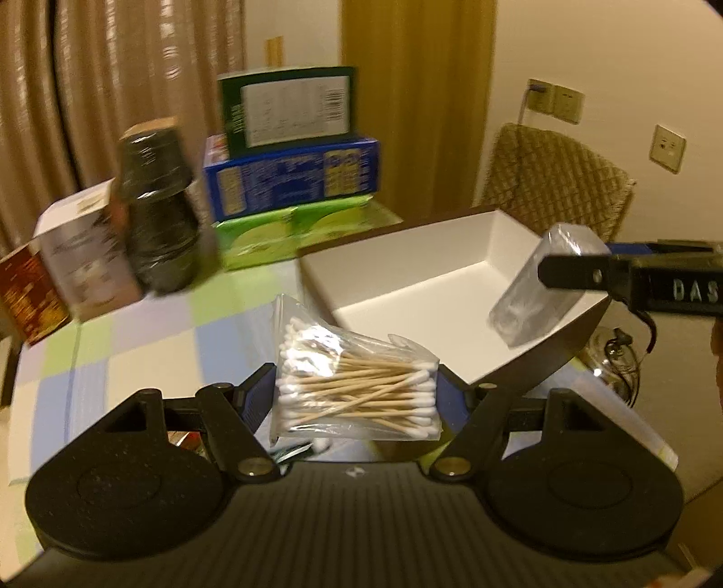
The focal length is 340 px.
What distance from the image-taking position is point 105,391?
34.2 centimetres

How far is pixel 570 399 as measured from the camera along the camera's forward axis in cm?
7.9

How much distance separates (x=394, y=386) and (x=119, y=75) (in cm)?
143.1

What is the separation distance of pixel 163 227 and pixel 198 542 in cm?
48.1

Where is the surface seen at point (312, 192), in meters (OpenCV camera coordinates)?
(-0.066, -0.152, 0.512)

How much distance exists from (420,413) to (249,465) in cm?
8.7

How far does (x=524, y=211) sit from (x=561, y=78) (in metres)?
0.389

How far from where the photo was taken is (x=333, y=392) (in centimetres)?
13.3

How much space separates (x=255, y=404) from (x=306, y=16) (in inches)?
34.12

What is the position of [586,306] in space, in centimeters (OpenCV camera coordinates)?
(31.3, 2.3, 37.8)

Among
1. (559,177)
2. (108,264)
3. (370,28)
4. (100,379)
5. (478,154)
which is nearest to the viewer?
(100,379)

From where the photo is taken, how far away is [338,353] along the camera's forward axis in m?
0.142

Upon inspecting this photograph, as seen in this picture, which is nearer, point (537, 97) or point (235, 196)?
point (235, 196)

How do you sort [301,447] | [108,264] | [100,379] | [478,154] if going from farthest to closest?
[478,154] → [108,264] → [100,379] → [301,447]

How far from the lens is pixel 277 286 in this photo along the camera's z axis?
516mm

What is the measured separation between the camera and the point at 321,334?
0.146 meters

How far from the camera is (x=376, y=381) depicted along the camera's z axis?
13.6 centimetres

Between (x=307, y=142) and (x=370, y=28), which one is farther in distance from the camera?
(x=370, y=28)

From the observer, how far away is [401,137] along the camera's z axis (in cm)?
76.8

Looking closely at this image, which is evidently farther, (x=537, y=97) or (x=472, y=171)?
(x=472, y=171)

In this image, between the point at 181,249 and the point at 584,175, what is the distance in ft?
2.793

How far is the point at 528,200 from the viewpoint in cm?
79.7

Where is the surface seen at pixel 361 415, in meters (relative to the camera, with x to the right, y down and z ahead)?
(0.003, 0.051, 0.131)
